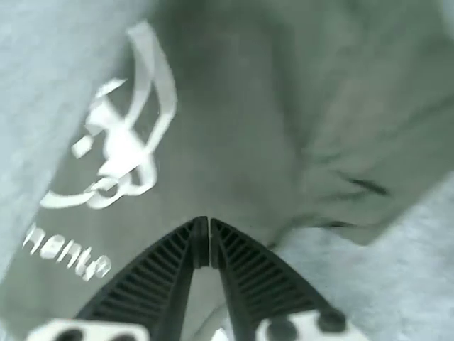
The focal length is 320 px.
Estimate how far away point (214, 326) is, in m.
0.242
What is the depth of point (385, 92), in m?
0.195
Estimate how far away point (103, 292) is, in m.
0.089
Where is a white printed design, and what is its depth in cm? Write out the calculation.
Position in the image: (120, 148)
Endpoints: (89, 111), (157, 145)
Size in the image = sqrt((157 - 89)^2 + (145 - 111)^2) = 76 px
Real size: about 5.2 cm
Distance = focal length * real size / size in the image = 320 * 5.2 / 76 = 21.9 cm
